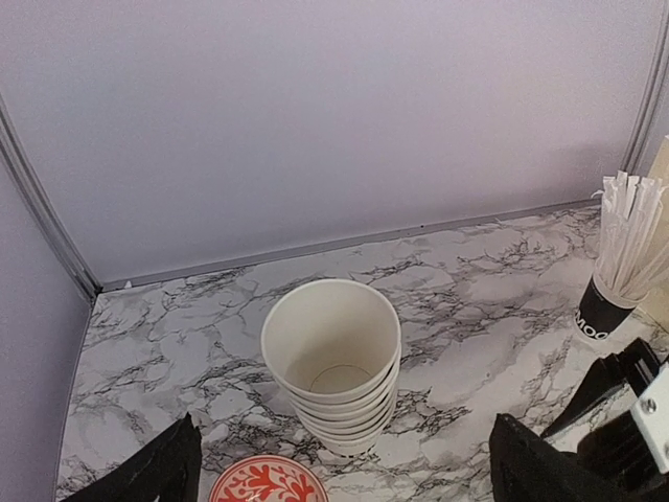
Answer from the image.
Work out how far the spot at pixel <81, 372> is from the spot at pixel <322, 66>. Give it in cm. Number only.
57.6
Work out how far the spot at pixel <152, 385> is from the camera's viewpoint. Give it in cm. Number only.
41.5
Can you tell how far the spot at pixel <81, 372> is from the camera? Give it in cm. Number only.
42.5
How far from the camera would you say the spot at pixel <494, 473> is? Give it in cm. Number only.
8.5
